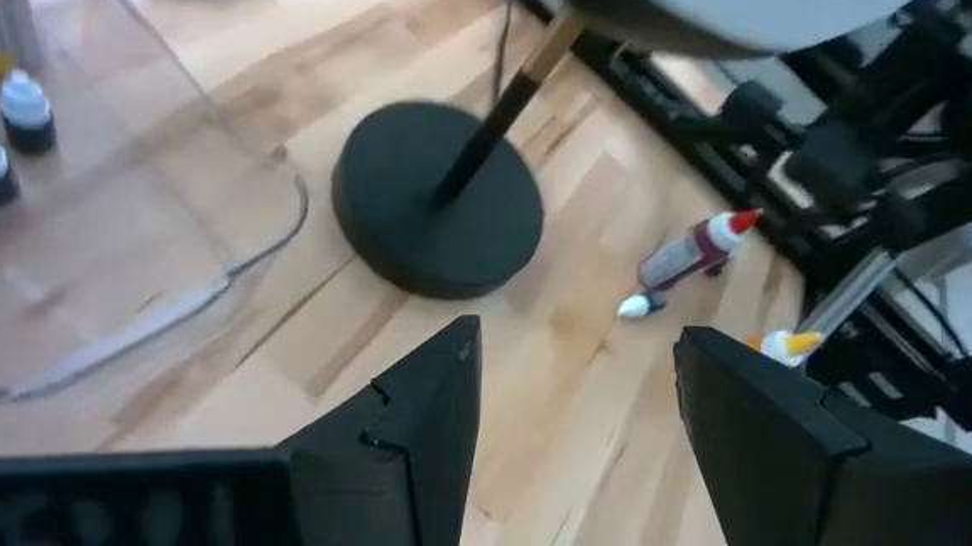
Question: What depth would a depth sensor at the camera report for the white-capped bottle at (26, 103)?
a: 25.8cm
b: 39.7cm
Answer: a

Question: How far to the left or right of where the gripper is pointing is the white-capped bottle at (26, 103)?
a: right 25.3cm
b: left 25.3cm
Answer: b

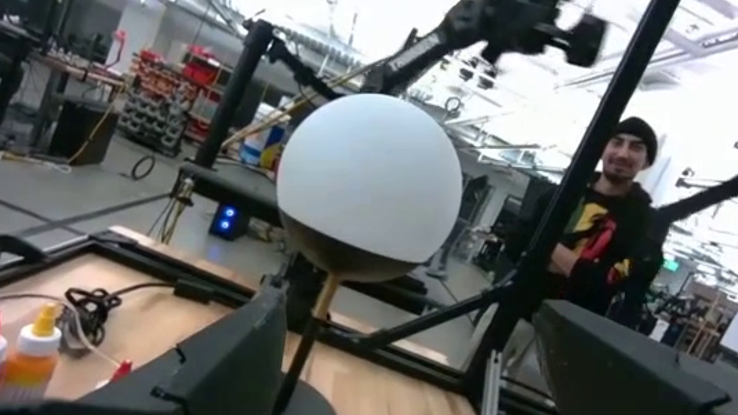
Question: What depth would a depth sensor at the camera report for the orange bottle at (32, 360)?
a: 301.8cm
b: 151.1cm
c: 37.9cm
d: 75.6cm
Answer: c

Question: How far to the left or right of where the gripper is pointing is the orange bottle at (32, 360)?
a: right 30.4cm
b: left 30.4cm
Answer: b

